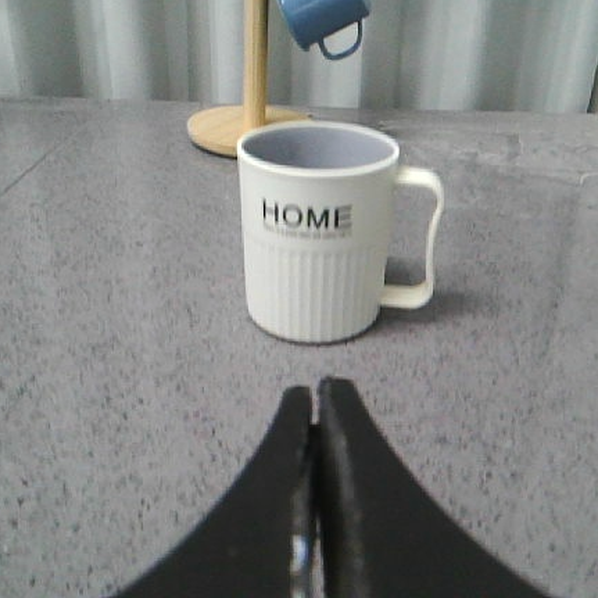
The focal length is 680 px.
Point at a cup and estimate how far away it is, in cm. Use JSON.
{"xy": [318, 181], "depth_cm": 31.7}
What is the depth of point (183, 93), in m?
0.806
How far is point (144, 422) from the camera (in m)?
0.304
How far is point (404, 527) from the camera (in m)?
0.072
